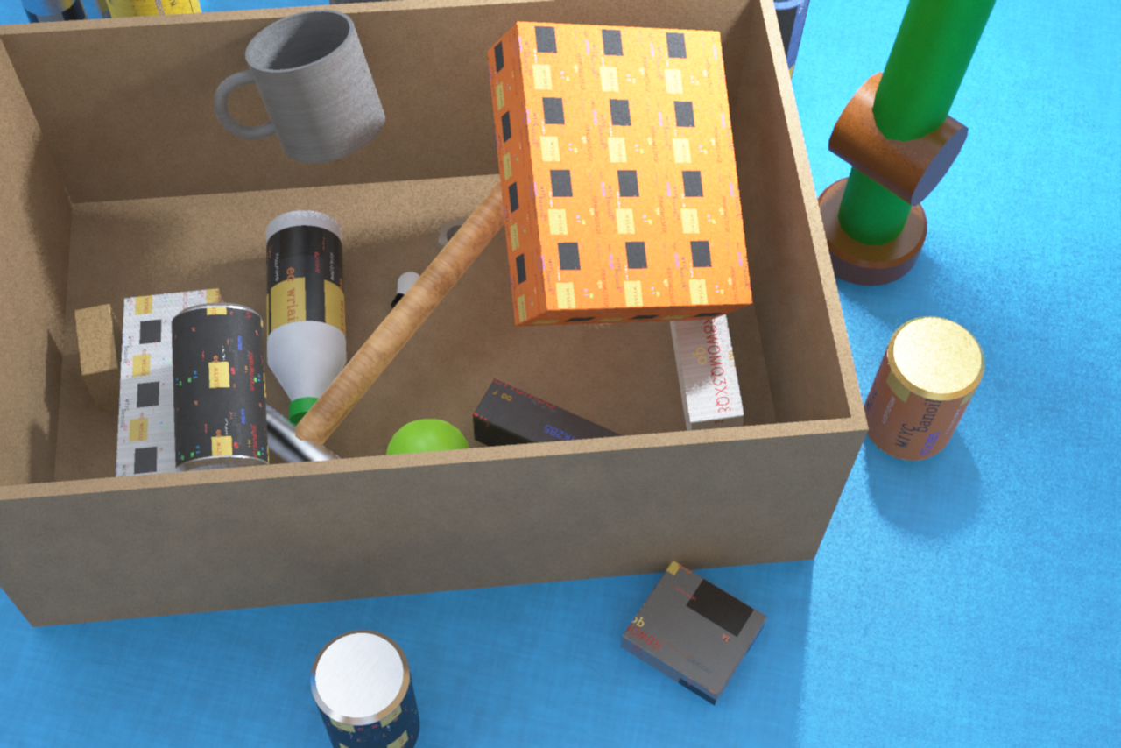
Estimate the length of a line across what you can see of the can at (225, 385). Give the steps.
Real size ≈ 6.5 cm
Endpoints: (173, 388), (265, 384)
Apparent size = √((265 - 173)² + (388 - 384)²) = 92 px
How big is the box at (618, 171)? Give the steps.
Real size ≈ 21.6 cm
Endpoints: (604, 26), (634, 321)
Apparent size = √((634 - 604)² + (321 - 26)²) = 297 px
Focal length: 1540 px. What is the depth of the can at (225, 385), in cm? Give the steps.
Depth = focal length · real size / apparent size = 1540 · 6.5 / 92 = 108.8 cm
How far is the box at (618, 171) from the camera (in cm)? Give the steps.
Depth = focal length · real size / apparent size = 1540 · 21.6 / 297 = 112.0 cm
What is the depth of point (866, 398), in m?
1.27
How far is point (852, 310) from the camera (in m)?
1.32
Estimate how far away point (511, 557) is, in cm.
113.9
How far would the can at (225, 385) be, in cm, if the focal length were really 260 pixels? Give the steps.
Depth = focal length · real size / apparent size = 260 · 6.5 / 92 = 18.4 cm
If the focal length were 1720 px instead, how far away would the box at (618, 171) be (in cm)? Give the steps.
Depth = focal length · real size / apparent size = 1720 · 21.6 / 297 = 125.1 cm
